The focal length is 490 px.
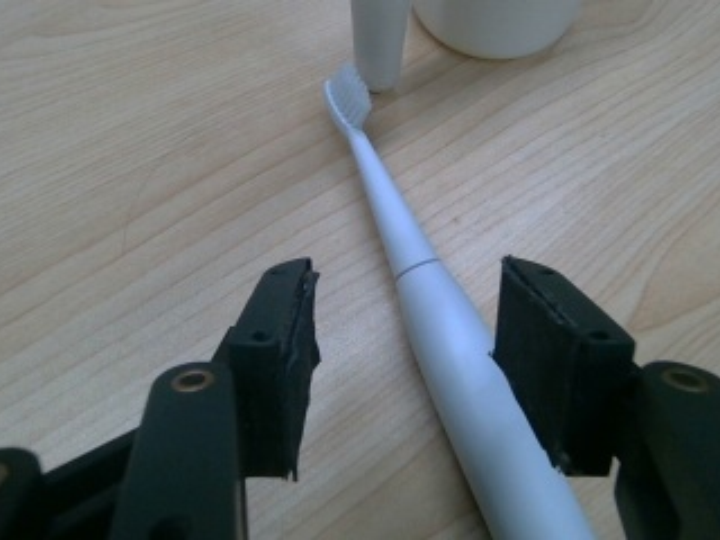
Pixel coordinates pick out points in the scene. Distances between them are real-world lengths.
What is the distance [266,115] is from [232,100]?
0.62 inches

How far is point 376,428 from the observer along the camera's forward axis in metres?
0.150

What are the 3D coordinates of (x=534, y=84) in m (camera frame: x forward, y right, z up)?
(0.196, 0.070, 0.075)

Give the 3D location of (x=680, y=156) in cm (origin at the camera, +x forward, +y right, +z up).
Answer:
(18.6, 12.2, 4.3)

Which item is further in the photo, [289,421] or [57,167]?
[57,167]

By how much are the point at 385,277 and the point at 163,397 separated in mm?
108

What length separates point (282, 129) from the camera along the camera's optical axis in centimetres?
18.7

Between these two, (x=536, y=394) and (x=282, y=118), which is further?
(x=282, y=118)

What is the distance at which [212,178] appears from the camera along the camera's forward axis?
17.9 cm

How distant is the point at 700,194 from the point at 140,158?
209 mm

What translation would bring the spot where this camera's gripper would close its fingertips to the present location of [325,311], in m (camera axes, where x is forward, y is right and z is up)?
(0.049, -0.021, -0.007)

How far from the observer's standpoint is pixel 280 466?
0.075 meters

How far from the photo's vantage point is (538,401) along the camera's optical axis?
0.268 ft

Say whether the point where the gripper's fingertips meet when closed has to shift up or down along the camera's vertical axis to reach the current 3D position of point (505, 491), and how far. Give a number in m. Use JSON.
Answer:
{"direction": "down", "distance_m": 0.052}

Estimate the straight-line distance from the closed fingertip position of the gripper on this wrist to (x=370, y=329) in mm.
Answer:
50

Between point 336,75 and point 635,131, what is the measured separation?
11.8cm

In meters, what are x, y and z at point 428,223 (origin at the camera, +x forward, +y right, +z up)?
(0.174, 0.024, 0.016)

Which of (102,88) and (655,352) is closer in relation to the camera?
(655,352)

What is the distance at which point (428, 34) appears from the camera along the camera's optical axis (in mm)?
204

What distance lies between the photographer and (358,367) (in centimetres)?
15.6

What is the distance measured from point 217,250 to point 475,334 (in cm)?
9.1

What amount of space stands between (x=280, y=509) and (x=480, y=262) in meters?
0.101

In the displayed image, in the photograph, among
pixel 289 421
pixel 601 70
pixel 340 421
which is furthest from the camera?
pixel 601 70

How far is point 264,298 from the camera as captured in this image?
8.5 cm

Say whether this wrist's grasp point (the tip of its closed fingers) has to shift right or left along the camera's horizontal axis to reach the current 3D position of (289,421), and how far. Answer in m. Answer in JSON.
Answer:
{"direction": "left", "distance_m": 0.020}

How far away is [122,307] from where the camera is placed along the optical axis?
16.1cm

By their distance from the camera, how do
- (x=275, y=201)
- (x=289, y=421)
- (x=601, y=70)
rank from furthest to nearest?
(x=601, y=70) → (x=275, y=201) → (x=289, y=421)
